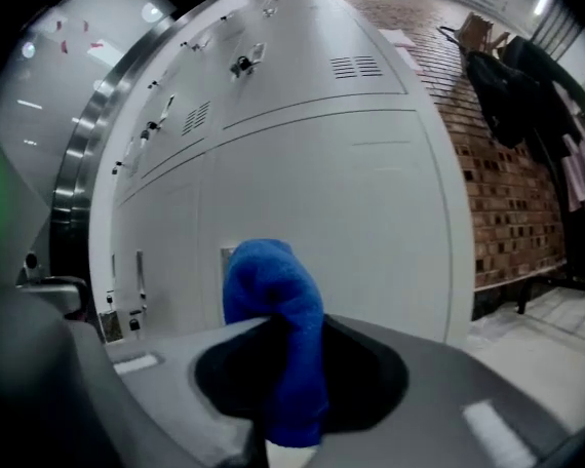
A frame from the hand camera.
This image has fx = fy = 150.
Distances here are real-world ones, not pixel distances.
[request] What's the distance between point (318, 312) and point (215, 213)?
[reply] It's about 172 millimetres.
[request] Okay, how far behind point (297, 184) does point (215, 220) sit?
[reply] Just about 33 millimetres.
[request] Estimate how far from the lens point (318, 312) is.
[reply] Close to 87 millimetres.
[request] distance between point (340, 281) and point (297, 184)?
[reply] Around 106 millimetres, point to point.
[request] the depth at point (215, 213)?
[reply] Roughly 191 millimetres from the viewpoint.
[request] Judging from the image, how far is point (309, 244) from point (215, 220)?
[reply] That's roughly 127 millimetres.
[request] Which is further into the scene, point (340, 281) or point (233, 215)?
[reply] It's point (233, 215).
